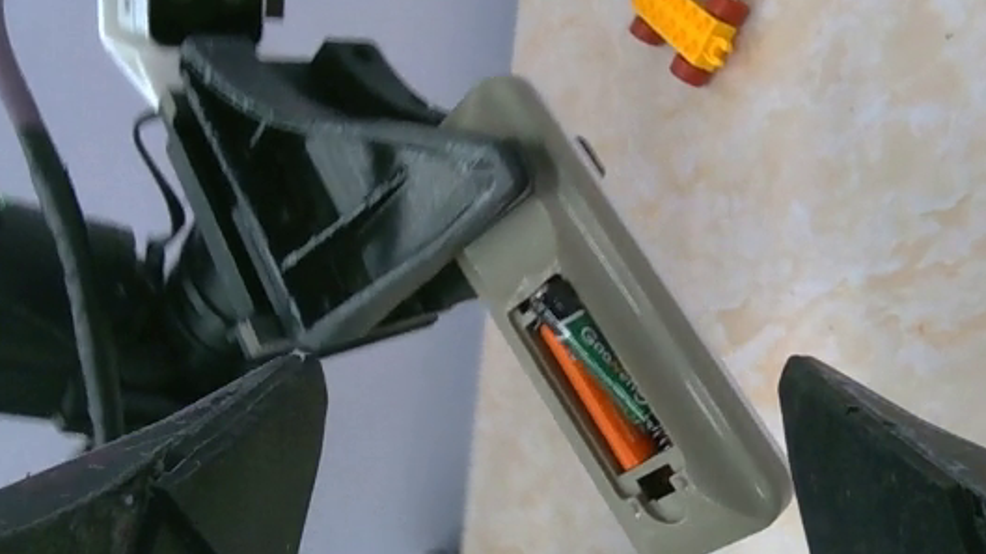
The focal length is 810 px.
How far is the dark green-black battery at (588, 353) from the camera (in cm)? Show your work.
Physical size ≈ 4.3 cm
Endpoints: (543, 286), (641, 430)
Apparent size = sqrt((641 - 543)^2 + (430 - 286)^2) = 174 px
Depth = focal length * physical size / apparent size = 810 * 4.3 / 174 = 20.0 cm
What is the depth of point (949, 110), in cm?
40.7
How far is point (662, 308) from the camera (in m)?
0.195
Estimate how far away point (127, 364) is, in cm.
29.1
